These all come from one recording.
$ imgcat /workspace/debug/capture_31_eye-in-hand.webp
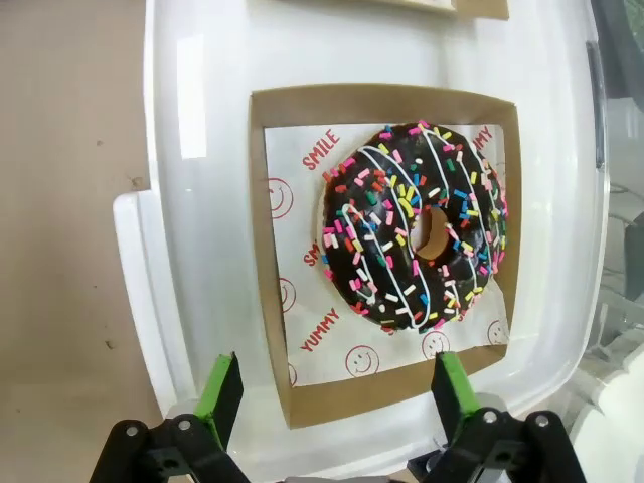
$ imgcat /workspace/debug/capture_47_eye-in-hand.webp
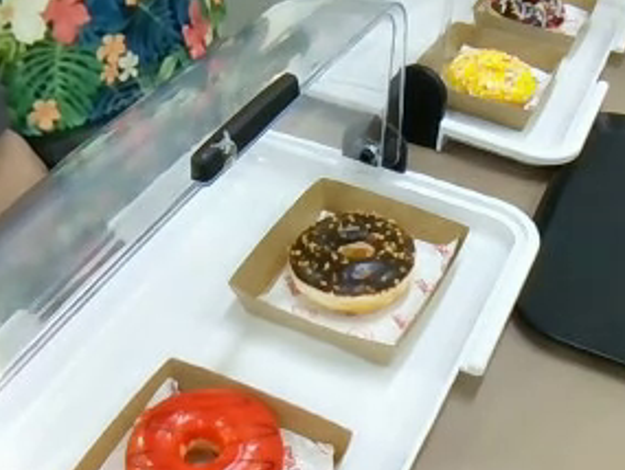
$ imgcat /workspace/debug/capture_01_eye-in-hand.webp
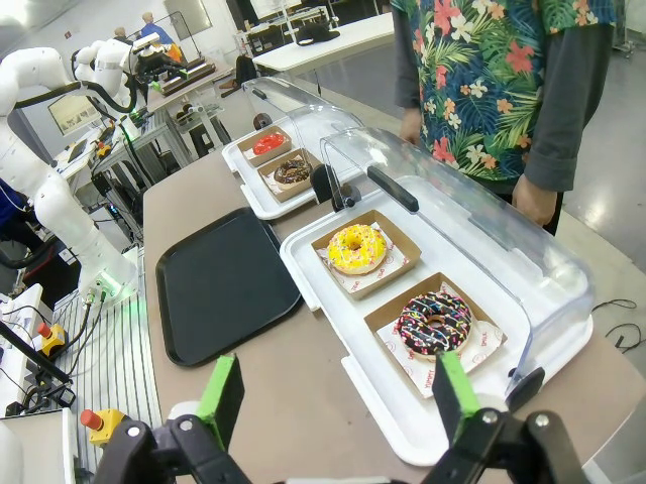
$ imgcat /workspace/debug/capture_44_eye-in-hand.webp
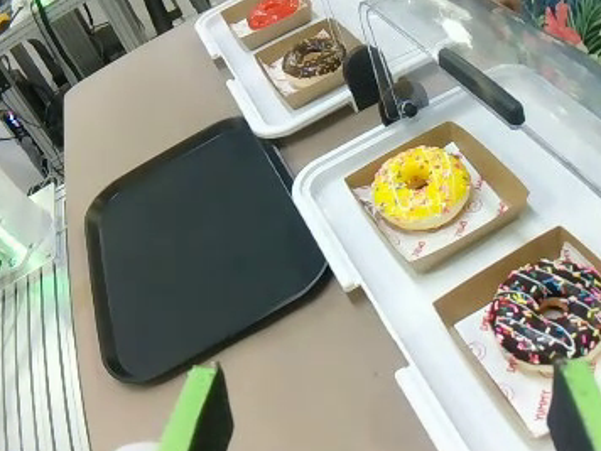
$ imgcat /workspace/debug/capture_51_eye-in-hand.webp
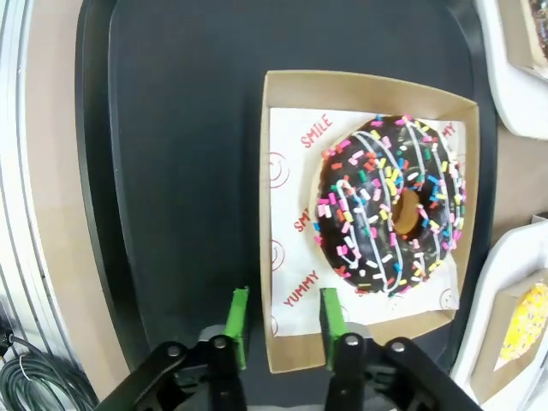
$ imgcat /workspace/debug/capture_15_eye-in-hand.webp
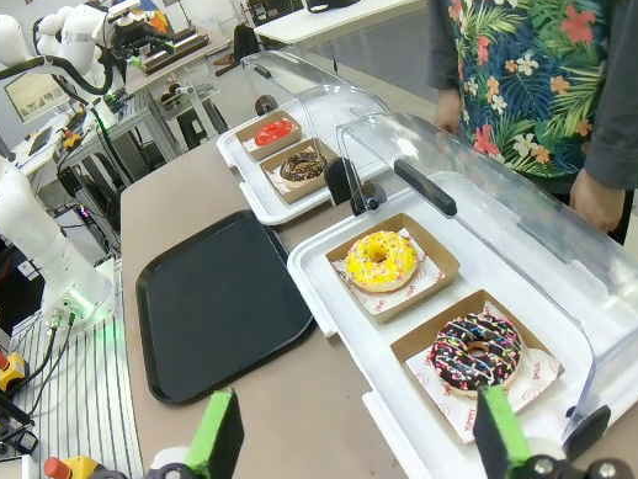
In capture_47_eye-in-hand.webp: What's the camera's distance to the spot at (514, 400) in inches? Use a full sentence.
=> The distance from the camera to the spot at (514, 400) comes out to 20.5 inches.
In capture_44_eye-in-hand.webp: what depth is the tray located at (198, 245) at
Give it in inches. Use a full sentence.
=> The z-distance from the camera to the tray located at (198, 245) is 26.7 inches.
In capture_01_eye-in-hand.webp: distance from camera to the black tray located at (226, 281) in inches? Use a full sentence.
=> Measured from the camera, the black tray located at (226, 281) is 25.9 inches away.
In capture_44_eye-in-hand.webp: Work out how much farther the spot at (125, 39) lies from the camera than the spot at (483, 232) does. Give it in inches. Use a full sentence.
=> Relative to the camera, the spot at (125, 39) is deeper than the spot at (483, 232) by 67.3 inches.
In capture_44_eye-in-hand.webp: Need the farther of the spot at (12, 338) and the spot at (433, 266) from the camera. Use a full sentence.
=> Looking at the spot at (12, 338) and the spot at (433, 266), the one further back is the spot at (12, 338).
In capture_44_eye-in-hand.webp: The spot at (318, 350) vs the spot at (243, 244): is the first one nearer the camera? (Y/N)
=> Y
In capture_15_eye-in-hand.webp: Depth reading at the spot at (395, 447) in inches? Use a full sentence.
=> The spot at (395, 447) appears at a camera distance of 15.2 inches.
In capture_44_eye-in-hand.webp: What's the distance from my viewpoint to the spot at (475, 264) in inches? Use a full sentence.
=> The z-distance from the camera to the spot at (475, 264) is 20.3 inches.
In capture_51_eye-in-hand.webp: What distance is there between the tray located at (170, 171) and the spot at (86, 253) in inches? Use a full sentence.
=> A string stretched from the tray located at (170, 171) to the spot at (86, 253) would measure 2.7 inches.
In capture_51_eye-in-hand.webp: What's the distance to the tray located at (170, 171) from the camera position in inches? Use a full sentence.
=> The z-distance from the camera to the tray located at (170, 171) is 6.0 inches.
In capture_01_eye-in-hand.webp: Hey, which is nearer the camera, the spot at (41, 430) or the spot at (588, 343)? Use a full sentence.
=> Between the spot at (41, 430) and the spot at (588, 343), the lens is nearest to the spot at (588, 343).
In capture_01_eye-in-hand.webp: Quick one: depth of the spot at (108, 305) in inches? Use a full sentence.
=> From where the picture was taken, the spot at (108, 305) is about 36.9 inches away.
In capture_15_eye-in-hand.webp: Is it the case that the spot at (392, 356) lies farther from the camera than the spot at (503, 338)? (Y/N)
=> Y
